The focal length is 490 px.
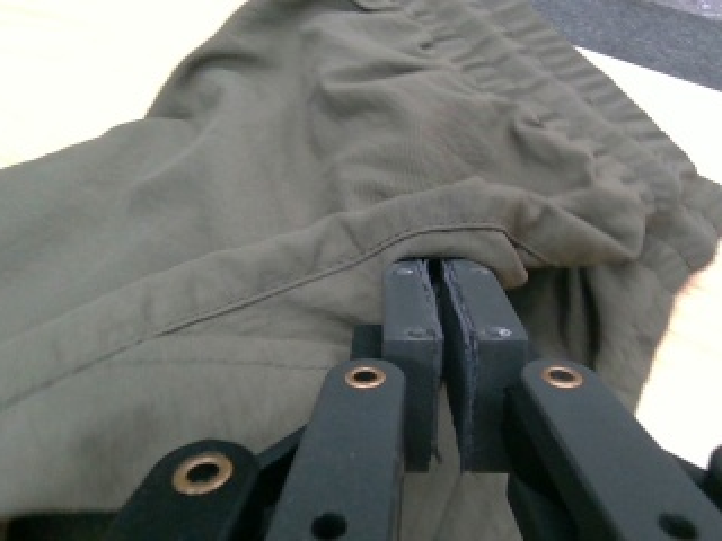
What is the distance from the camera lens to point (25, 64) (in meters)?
0.28

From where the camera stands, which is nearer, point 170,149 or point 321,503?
point 321,503

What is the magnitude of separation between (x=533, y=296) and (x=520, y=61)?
0.09 metres

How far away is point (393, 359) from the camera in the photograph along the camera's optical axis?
0.260ft

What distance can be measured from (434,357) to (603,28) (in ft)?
4.28

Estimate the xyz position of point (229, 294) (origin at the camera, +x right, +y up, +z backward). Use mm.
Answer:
(-35, -6, -134)

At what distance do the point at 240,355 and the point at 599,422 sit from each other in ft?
0.30

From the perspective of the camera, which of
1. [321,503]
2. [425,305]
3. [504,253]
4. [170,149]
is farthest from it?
[170,149]

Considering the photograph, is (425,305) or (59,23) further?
(59,23)

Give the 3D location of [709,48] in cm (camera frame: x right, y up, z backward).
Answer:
(78.3, 50.0, -104.1)

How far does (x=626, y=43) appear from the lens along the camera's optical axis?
1.07m

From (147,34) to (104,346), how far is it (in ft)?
0.71

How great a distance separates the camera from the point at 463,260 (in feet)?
0.38

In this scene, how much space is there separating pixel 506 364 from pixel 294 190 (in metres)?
0.12

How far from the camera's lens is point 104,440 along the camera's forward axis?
0.12m

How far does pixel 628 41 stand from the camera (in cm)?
107.8

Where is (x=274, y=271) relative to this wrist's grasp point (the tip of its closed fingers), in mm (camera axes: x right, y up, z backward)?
(-40, 6, -22)

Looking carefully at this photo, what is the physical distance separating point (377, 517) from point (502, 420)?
0.118 ft

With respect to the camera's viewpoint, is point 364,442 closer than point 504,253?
Yes

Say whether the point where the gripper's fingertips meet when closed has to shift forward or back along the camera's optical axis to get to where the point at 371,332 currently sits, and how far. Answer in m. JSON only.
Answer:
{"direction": "back", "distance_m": 0.020}

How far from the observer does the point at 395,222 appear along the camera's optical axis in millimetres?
127

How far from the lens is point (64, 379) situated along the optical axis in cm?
12.9

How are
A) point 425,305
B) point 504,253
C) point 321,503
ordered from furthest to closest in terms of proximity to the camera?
point 504,253, point 425,305, point 321,503

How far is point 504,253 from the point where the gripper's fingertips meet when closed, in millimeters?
23

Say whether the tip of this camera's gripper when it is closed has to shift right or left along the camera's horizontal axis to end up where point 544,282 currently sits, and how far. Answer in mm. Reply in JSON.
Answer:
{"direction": "right", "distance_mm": 47}

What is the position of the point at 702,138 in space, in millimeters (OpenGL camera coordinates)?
(154, 59, -209)

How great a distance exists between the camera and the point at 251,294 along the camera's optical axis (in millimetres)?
134
